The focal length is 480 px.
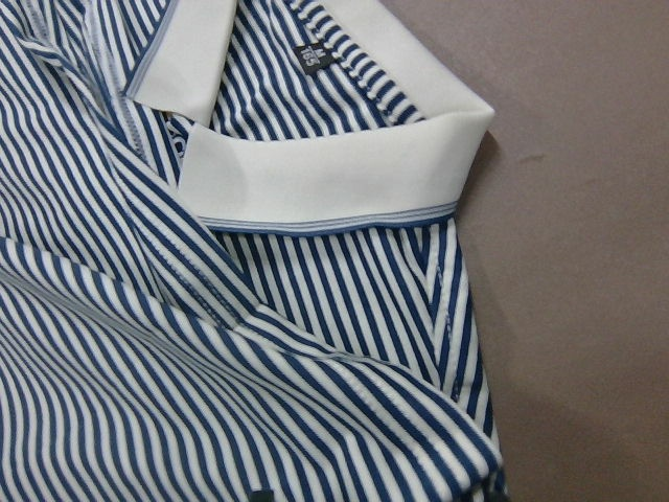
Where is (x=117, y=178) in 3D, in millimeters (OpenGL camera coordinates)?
(-97, 32, -214)

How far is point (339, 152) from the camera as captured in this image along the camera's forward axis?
189 mm

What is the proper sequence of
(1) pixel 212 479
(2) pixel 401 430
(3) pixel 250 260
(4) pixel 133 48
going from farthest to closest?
(4) pixel 133 48, (3) pixel 250 260, (1) pixel 212 479, (2) pixel 401 430

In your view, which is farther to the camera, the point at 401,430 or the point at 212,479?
the point at 212,479

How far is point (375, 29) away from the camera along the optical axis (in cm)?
20.2

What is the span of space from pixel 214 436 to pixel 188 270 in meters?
0.064

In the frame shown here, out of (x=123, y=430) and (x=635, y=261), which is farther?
(x=123, y=430)

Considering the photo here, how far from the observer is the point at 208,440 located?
0.597 ft

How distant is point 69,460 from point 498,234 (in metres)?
0.192

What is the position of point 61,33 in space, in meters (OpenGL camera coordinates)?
(-0.152, 0.119, -0.266)

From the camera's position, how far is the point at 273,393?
0.174 metres

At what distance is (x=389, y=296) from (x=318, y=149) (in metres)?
0.065

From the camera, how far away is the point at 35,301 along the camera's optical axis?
21.0 cm

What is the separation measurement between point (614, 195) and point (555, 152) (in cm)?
2.5

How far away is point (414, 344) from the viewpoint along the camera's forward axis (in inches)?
6.75

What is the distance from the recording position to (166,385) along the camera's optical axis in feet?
0.629

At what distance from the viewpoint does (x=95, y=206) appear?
0.736 ft

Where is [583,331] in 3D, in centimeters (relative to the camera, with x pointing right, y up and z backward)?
(8.2, -2.7, -16.0)

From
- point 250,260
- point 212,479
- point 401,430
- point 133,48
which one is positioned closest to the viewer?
point 401,430

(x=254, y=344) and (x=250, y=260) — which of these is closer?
(x=254, y=344)

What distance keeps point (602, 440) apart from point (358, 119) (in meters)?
0.142

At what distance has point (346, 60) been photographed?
0.202 m

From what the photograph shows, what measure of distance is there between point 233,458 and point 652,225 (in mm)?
166
